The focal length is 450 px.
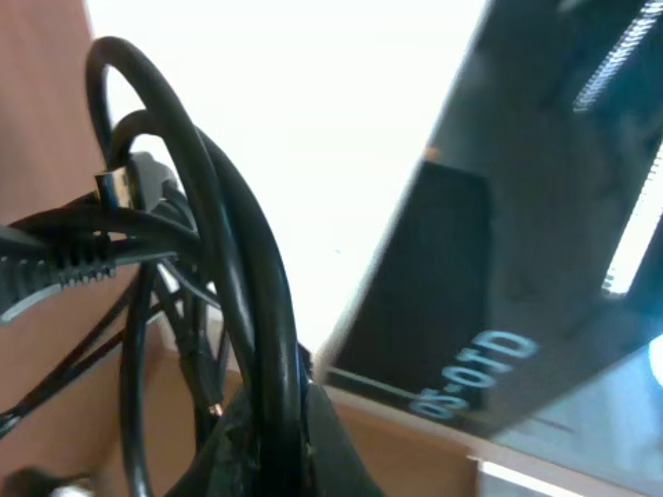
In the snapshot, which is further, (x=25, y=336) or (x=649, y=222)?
(x=649, y=222)

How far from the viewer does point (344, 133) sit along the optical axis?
505 millimetres

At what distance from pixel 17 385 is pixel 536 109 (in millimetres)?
673

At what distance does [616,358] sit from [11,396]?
2.807 feet

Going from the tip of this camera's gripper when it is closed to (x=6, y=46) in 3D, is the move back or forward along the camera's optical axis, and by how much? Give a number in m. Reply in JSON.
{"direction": "forward", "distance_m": 0.267}

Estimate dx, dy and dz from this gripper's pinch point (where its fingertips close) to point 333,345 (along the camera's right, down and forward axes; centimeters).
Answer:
(1.2, 16.4, 82.5)

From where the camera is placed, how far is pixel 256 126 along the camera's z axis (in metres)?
0.52

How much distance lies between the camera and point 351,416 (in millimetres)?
1035

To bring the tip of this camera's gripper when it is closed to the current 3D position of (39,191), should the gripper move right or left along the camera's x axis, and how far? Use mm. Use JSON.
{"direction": "left", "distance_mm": 307}

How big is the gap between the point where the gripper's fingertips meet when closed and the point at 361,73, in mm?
412

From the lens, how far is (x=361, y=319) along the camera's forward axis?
2.706 feet

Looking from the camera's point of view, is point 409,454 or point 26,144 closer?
point 26,144

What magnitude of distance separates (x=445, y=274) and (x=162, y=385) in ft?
2.30

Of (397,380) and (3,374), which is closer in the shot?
(3,374)

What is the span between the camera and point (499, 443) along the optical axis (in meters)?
1.04

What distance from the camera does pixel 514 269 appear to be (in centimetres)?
64.4

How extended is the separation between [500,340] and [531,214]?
278 millimetres

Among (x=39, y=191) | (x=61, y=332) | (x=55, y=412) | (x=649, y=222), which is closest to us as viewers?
(x=39, y=191)

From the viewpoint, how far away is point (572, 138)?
0.49 metres

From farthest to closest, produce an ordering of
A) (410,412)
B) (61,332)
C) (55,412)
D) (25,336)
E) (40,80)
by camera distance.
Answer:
(410,412)
(55,412)
(61,332)
(25,336)
(40,80)

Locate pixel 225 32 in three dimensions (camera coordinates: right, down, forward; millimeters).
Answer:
(-107, -218, 443)

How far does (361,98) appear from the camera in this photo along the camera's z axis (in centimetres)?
46.9

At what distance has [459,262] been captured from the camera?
661 millimetres

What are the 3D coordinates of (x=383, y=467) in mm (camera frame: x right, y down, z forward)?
(109, 470, 972)

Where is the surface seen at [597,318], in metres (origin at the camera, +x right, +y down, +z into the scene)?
(0.377, 0.100, 0.674)

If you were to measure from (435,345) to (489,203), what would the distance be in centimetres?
34.3

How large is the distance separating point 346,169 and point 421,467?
73.5 cm
